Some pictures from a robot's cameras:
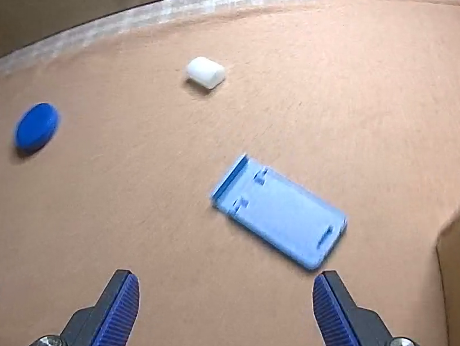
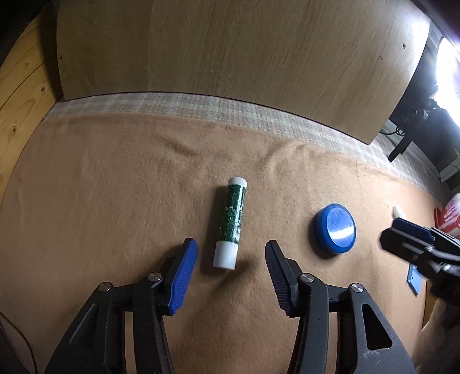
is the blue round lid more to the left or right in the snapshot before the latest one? left
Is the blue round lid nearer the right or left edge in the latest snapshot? right
